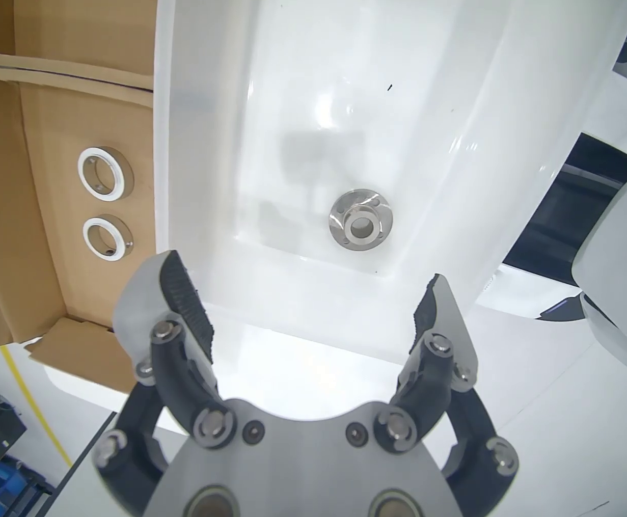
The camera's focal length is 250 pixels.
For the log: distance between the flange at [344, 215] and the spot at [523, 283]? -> ~26 in
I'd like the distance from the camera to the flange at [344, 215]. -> ~8 in
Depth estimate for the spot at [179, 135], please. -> ~5 in
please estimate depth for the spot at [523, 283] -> ~24 in
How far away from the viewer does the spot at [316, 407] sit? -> ~14 in
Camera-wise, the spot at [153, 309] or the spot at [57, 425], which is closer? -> The spot at [153, 309]
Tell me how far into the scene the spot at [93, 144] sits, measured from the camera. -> ~8 in
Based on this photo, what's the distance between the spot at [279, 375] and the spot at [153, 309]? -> ~12 in
